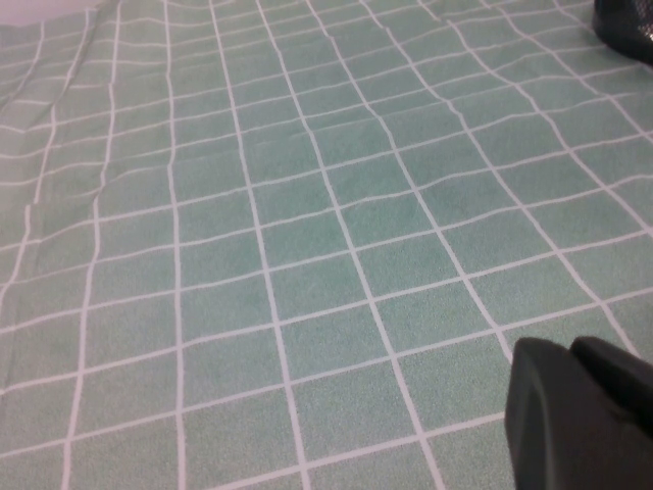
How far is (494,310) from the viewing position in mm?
281

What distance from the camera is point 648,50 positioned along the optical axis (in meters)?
0.414

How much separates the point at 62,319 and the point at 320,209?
14.9 cm

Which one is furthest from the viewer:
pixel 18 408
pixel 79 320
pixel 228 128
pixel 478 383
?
pixel 228 128

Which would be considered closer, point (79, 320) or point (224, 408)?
point (224, 408)

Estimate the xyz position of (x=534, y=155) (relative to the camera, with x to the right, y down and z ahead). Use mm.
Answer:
(123, -57, 361)

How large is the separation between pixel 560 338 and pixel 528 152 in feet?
0.462

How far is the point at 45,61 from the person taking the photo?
573 millimetres

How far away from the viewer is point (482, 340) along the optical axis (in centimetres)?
26.9

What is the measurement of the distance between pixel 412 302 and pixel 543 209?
93 mm

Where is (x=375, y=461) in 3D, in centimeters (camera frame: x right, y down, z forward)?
(2.0, 7.9, 23.5)

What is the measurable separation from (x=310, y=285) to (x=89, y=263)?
0.432 feet

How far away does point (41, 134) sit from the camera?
0.476 m

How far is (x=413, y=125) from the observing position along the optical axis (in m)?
0.407

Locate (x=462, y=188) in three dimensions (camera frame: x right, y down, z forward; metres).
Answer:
(0.079, -0.037, 0.349)

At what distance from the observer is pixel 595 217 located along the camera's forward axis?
0.315 metres

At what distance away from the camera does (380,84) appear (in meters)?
0.455

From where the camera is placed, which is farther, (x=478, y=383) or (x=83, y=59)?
(x=83, y=59)

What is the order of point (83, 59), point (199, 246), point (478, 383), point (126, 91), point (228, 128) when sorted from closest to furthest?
point (478, 383)
point (199, 246)
point (228, 128)
point (126, 91)
point (83, 59)

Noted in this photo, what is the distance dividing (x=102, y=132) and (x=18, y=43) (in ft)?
0.755

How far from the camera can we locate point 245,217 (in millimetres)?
360

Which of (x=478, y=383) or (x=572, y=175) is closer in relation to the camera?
(x=478, y=383)
